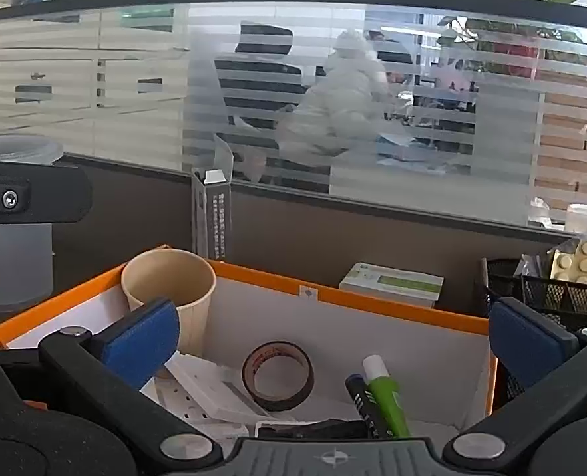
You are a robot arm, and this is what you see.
Looking through the camera, the point at x=383, y=381 is about 34 cm away.
The point at x=217, y=133 sits 54 cm from the camera.
Looking at the point at x=411, y=175 and the point at x=572, y=111, the one further back is the point at x=411, y=175.
The distance from the camera to the point at x=554, y=393 comes out to 7 cm.
Going straight from the point at x=217, y=133 to the point at x=572, y=111 covers 37 cm.
The distance between the lens and the point at x=421, y=413 is 36 cm.
The estimated distance from the point at x=383, y=381 to the point at x=411, y=175 is 22 cm.
